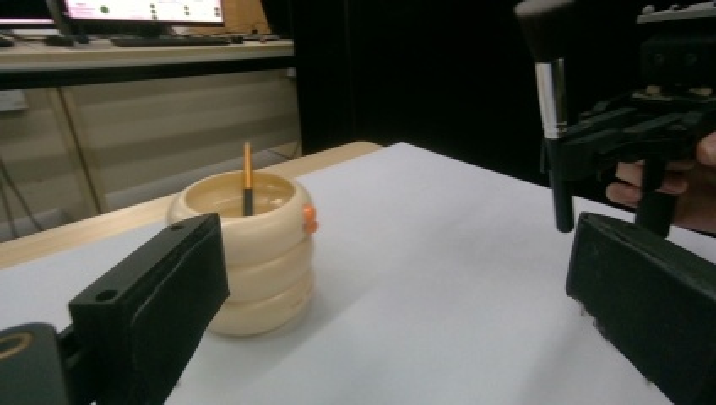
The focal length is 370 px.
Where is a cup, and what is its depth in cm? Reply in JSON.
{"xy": [267, 237], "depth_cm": 23.6}
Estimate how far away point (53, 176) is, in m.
1.213
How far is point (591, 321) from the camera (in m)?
0.301
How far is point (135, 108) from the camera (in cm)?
134.7
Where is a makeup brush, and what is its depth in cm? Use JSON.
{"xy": [546, 16], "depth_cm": 17.3}
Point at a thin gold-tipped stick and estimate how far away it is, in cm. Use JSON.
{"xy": [249, 181], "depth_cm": 29.1}
